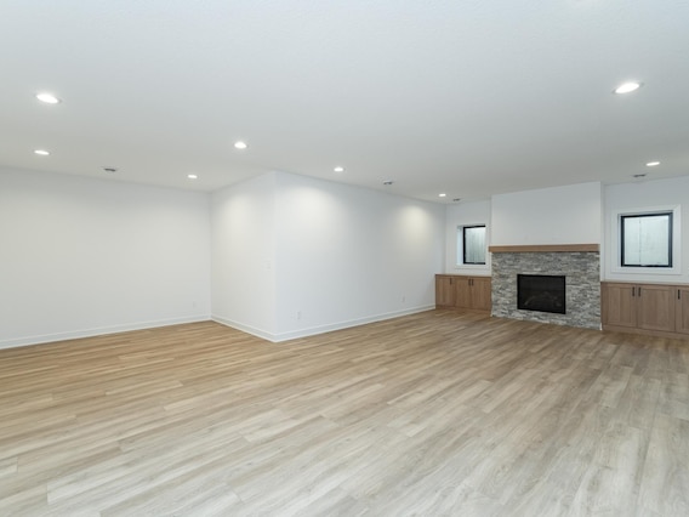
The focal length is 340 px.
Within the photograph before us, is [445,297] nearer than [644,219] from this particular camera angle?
No

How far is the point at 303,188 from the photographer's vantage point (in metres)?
5.61

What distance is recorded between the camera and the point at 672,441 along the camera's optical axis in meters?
2.56

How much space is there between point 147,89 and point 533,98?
3121 millimetres

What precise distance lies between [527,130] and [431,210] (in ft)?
15.8

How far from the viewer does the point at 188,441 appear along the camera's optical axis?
2.42m

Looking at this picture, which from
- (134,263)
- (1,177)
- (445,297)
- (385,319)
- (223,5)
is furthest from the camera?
(445,297)

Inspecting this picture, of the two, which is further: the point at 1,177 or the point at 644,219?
the point at 644,219

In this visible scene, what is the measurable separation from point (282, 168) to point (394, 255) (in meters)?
3.34

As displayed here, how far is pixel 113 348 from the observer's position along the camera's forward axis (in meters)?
4.78

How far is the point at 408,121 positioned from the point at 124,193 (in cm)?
518

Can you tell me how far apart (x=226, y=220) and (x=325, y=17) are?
508 centimetres

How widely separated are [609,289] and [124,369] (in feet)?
25.4

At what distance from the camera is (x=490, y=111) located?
314 centimetres

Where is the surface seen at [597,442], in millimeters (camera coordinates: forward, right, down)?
(2530, 1801, 1314)

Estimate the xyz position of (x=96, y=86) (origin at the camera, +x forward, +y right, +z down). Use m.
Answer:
(2.53, -1.91, -1.32)

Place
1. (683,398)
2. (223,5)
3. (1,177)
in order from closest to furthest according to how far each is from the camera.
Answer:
(223,5) → (683,398) → (1,177)

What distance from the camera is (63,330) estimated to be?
526 cm

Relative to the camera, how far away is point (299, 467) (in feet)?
7.04

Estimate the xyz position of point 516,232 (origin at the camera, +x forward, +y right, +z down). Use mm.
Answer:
(7291, 3556, -543)

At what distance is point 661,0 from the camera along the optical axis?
182cm

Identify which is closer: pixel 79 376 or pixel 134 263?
pixel 79 376

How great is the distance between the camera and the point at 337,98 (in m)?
2.84
